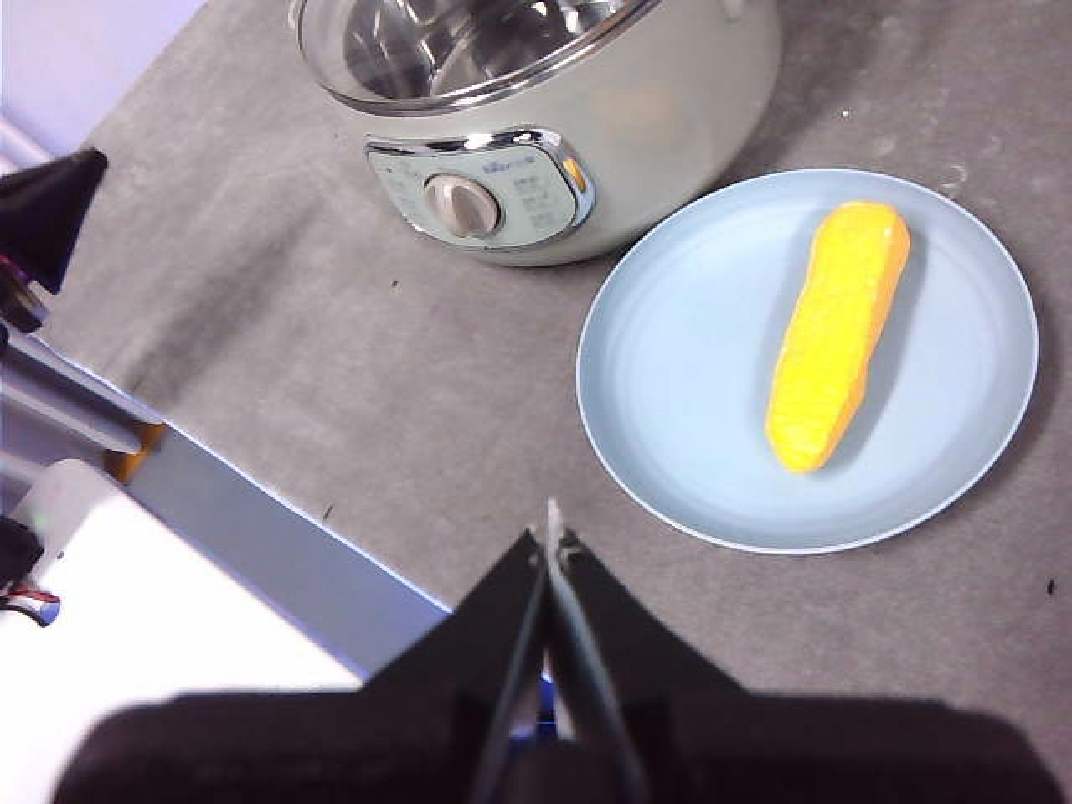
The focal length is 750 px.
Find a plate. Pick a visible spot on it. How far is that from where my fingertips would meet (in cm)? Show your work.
Where the fingertips would meet: pixel (548, 545), depth ≈ 13.4 cm
Plate: pixel (670, 401), depth ≈ 37.4 cm
Ahead = object depth − fingertip depth = 37.4 − 13.4 = 24.0 cm
Right of the fingertips ≈ 6.0 cm
Down from the fingertips ≈ -2.5 cm
Straight-line distance = √(ahead² + right² + down²) = √(24.0² + 6.0² + (-2.5)²) = 24.9 cm
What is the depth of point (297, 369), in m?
0.491
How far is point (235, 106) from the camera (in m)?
0.675
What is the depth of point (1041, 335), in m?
0.330
